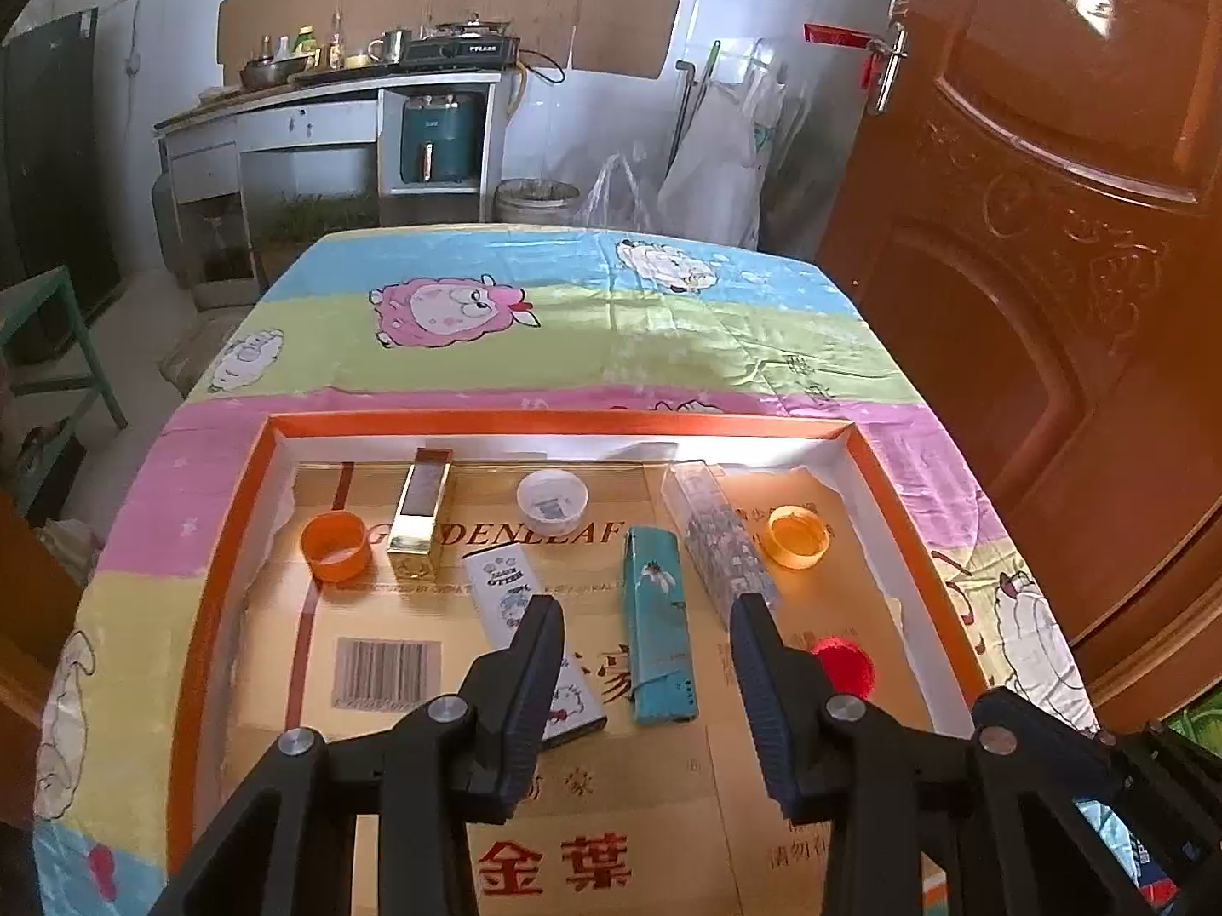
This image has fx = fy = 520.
The red cap @ 848,666: which way does the cartoon-sheep cloth @ 656,322 have to move to get there, right or left?
a) right b) left
Answer: a) right
So the gripper opens to 0.01m. Is the teal lighter narrow enough for it?
a) Yes b) No
Answer: b) No
would the cartoon-sheep cloth @ 656,322 travel farther from the camera or closer to it on its way to the orange-rimmed cardboard tray @ 231,560?
a) closer b) farther
Answer: a) closer
Hey, the place where the teal lighter @ 656,628 is: how would the yellow-orange cap @ 797,536 have to move to get there, in the camera's left/right, up/down and forward/back?
a) right 0.066m, up 0.027m, back 0.051m b) left 0.066m, down 0.027m, back 0.051m c) right 0.066m, down 0.027m, back 0.051m d) left 0.066m, up 0.027m, back 0.051m
Answer: b) left 0.066m, down 0.027m, back 0.051m
With an aperture of 0.05m, is the gripper wide enough for the yellow-orange cap @ 797,536?
a) Yes b) No
Answer: a) Yes
